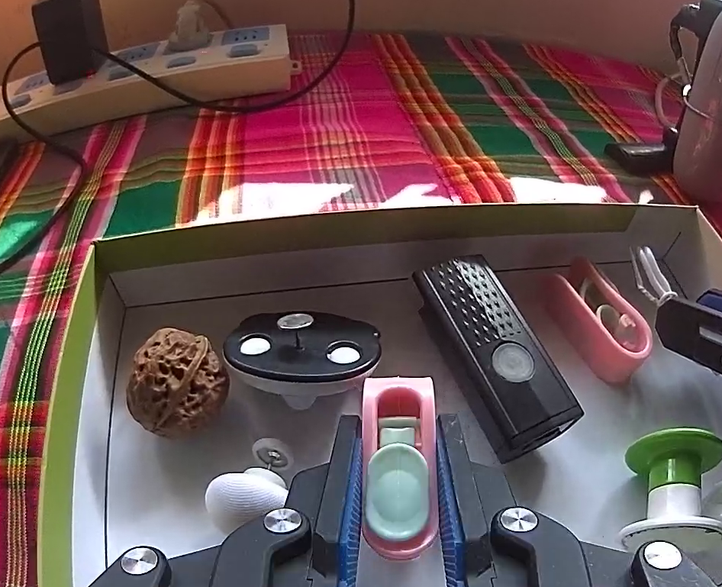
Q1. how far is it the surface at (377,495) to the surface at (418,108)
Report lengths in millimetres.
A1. About 241 millimetres.

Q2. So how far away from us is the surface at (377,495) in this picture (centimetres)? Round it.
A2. About 10 centimetres.

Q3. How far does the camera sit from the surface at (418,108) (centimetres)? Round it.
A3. About 27 centimetres.

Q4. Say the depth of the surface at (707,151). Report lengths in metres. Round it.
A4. About 0.21 metres.

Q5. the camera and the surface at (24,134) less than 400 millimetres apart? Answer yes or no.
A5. Yes.

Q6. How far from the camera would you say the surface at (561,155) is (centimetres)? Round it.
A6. About 25 centimetres.

